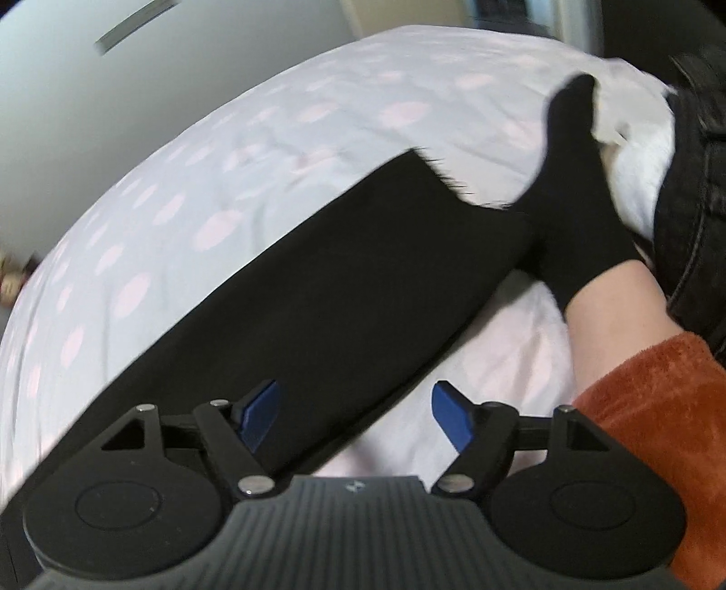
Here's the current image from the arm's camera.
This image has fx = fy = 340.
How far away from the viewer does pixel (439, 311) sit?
224 millimeters
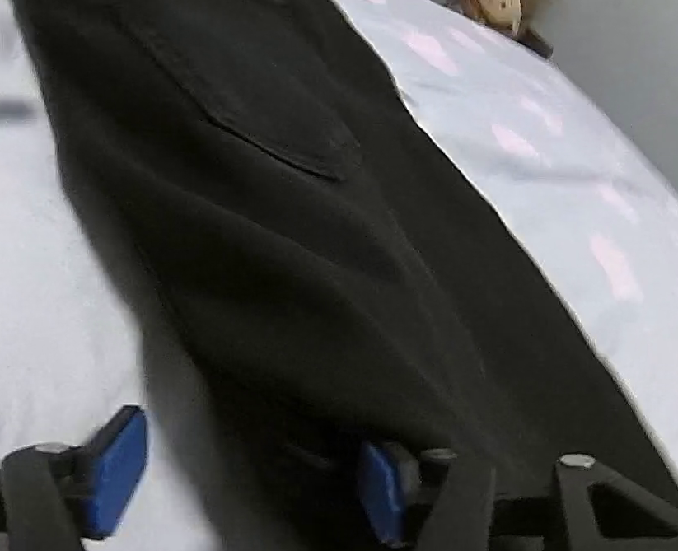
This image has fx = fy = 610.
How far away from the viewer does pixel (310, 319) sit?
140 millimeters
